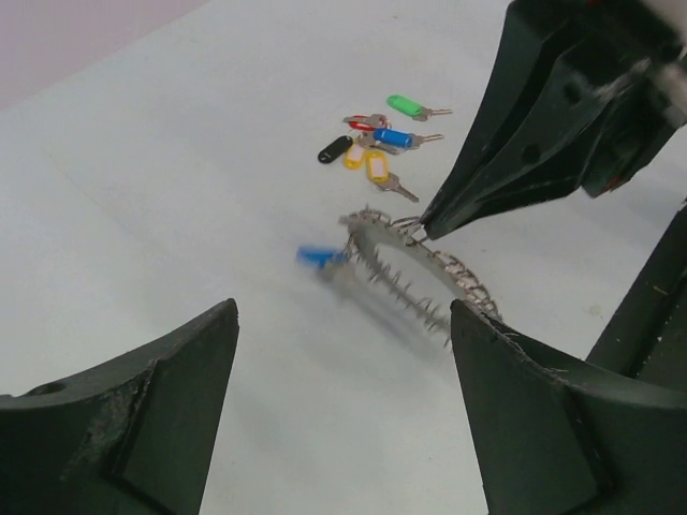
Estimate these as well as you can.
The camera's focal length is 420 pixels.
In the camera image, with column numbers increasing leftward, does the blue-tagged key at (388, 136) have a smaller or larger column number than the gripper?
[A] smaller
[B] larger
A
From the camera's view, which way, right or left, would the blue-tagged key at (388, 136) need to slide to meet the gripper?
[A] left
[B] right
A
